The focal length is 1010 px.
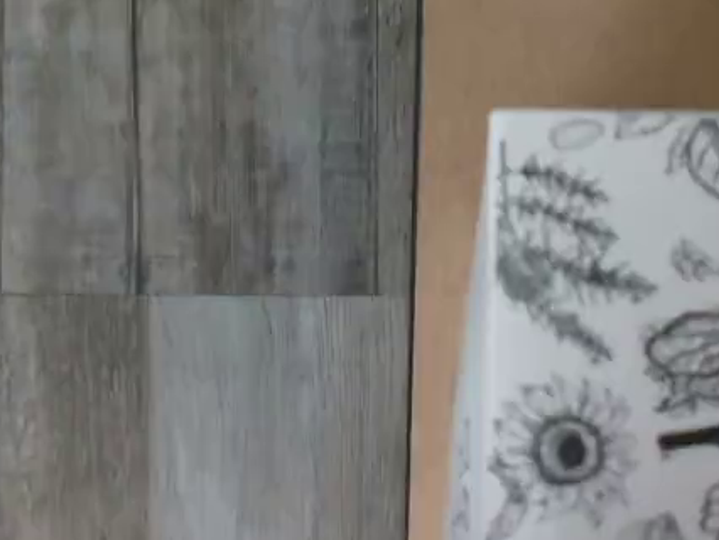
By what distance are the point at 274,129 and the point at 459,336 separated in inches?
4.84

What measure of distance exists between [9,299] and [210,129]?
0.094m

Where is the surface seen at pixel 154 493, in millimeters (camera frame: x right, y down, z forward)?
(-73, 80, 368)

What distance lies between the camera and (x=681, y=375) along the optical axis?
100 millimetres

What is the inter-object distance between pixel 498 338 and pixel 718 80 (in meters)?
0.203

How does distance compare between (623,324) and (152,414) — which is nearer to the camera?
(623,324)

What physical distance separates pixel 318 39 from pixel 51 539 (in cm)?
20.2

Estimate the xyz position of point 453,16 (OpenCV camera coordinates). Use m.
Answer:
(0.027, -0.072, 0.289)

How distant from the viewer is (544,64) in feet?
0.937

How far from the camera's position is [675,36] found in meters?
0.281

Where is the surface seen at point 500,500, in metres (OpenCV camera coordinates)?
(0.015, 0.024, 0.105)

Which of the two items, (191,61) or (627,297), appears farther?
(191,61)

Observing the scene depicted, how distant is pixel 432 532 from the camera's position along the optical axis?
0.936ft

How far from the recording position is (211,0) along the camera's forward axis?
1.216 ft

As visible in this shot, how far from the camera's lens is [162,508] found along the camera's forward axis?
368 millimetres

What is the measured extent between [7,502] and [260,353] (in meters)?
0.105

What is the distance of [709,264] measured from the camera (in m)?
0.101

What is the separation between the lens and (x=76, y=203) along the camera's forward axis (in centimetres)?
37.3

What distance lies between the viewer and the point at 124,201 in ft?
1.220
